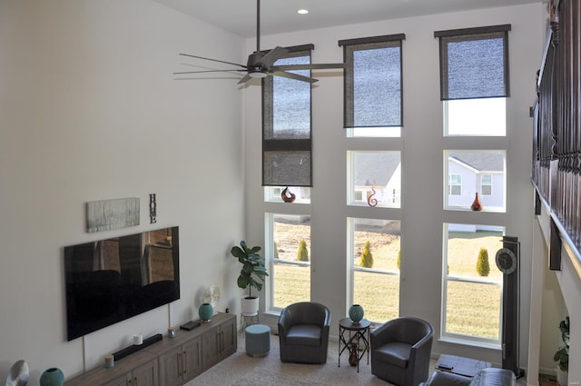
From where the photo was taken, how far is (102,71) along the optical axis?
5.91 m

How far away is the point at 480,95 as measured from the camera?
7.00 m

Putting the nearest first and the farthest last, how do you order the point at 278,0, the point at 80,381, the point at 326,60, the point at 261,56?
the point at 261,56
the point at 80,381
the point at 278,0
the point at 326,60

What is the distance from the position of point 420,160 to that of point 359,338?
280 cm

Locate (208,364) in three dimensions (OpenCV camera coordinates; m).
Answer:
(-1.18, 2.47, 7.09)

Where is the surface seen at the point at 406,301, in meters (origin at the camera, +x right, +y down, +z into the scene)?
(1.80, 1.69, 7.65)

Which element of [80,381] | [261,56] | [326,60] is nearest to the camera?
[261,56]

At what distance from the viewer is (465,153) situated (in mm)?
7309

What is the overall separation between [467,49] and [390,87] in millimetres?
1202

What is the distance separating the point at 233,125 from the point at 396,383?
472 cm

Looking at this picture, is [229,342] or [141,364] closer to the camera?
[141,364]

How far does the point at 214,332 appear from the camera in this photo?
23.7 ft

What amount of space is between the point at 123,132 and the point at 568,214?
17.7 ft

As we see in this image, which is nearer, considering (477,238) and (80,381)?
(80,381)

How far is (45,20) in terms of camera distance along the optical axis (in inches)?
206

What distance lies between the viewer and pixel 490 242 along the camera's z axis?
7.25 metres

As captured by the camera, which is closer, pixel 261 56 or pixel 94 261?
pixel 261 56

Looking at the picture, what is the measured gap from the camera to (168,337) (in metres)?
6.78

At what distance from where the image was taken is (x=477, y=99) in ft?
23.4

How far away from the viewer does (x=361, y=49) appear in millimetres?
7715

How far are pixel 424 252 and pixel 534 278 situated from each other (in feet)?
5.33

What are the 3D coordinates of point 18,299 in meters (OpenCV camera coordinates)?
(-2.77, 1.08, 5.02)

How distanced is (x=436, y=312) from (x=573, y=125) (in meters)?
6.11
